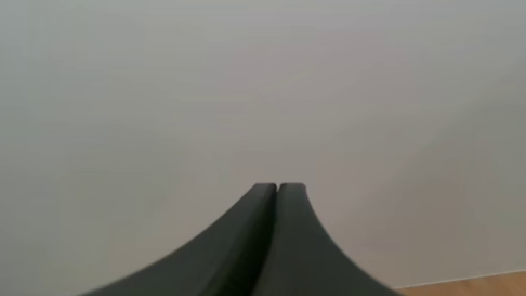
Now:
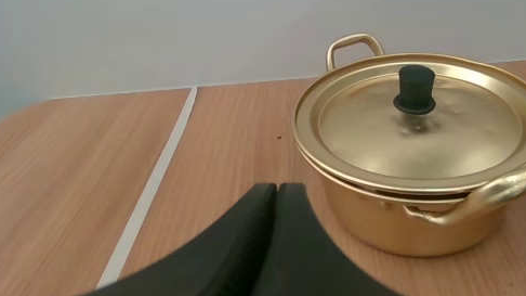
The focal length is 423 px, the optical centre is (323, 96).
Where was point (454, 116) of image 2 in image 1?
out of view
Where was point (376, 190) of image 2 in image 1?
out of view
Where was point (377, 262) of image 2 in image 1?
out of view
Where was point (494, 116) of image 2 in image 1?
out of view
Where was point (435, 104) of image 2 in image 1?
out of view
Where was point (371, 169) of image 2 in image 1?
out of view
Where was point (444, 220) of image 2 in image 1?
out of view
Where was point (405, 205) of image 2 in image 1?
out of view
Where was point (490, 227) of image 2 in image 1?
out of view
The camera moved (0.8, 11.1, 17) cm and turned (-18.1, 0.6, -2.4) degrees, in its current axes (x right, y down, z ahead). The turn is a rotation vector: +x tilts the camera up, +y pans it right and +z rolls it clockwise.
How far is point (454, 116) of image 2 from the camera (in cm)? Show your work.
Same point in image 1: out of view, so can't triangulate
Estimated depth ~ 27.3 cm
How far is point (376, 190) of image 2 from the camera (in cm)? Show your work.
Same point in image 1: out of view, so can't triangulate
Estimated depth ~ 22.8 cm
